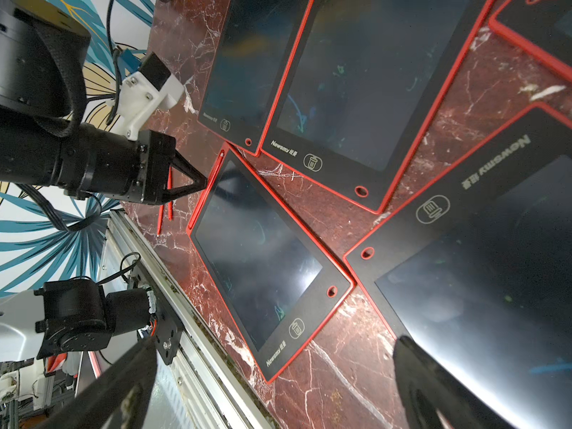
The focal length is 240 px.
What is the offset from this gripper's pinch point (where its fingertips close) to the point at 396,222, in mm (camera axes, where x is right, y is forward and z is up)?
(83, 82, 44)

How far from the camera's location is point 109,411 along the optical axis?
67mm

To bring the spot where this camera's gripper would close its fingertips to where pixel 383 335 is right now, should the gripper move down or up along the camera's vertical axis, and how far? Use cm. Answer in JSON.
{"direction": "down", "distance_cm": 3.4}

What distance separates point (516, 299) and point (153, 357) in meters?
0.184

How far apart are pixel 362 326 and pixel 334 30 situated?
9.24 inches

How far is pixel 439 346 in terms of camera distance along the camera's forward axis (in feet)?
0.528

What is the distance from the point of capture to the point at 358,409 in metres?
0.195

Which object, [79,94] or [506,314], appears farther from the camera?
[79,94]

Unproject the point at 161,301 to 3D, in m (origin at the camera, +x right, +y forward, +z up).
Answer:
(-0.203, 0.382, -0.131)

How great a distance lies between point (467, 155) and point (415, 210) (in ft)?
0.138

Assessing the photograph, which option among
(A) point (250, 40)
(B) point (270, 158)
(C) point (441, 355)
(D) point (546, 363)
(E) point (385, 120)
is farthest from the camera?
(A) point (250, 40)

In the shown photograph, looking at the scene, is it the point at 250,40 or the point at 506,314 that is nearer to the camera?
the point at 506,314

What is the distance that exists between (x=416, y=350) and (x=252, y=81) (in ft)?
0.919

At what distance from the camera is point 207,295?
0.322 meters

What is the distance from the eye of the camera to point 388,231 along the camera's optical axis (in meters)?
0.181

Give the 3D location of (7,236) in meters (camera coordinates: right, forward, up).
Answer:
(-0.573, 0.464, -0.043)

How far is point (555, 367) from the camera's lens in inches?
5.17

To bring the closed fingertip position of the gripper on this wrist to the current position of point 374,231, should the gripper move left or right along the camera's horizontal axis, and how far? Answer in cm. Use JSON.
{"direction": "right", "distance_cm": 7.1}

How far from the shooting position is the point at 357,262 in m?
0.194

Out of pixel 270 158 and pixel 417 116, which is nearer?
pixel 417 116

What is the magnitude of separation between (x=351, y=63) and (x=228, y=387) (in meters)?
0.345

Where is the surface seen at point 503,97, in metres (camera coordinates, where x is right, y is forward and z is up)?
(0.127, 0.148, 0.064)

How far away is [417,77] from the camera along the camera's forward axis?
17.2 centimetres

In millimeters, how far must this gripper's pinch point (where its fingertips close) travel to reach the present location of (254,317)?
178

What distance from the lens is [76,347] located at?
0.309 meters

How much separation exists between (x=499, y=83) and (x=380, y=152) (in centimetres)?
7.3

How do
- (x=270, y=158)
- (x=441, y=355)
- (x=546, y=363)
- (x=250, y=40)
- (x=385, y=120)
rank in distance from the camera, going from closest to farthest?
(x=546, y=363)
(x=441, y=355)
(x=385, y=120)
(x=270, y=158)
(x=250, y=40)
